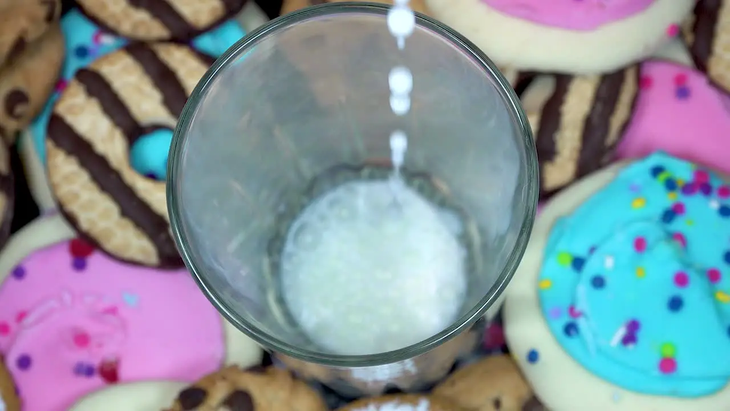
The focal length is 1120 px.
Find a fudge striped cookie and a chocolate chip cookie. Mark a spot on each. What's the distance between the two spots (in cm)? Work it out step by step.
Fudge striped cookie: at (107, 142), depth ≈ 31.6 cm
Chocolate chip cookie: at (490, 387), depth ≈ 30.3 cm
Gap in the image plane ≈ 12.5 cm
Depth gap = 31.6 - 30.3 = 1.3 cm
Total distance = √(gap in the image plane² + depth gap²) = √(12.5² + 1.3²) = 12.6 cm
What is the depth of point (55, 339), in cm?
31.2
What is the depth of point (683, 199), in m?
0.315
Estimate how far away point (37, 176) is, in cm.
33.2
